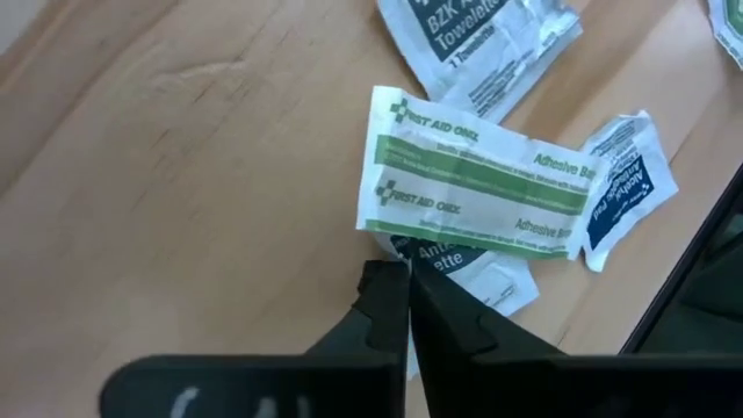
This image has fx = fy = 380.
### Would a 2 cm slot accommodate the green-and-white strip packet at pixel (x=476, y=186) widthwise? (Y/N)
N

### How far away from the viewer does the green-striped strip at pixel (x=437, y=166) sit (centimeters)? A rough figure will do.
9 cm.

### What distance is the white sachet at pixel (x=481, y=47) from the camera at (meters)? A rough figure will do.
I'd say 0.09 m.

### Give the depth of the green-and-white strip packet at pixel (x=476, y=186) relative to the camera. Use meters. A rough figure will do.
Roughly 0.10 m.

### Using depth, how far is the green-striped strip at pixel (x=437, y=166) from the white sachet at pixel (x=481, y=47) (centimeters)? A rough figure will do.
That's roughly 3 cm.

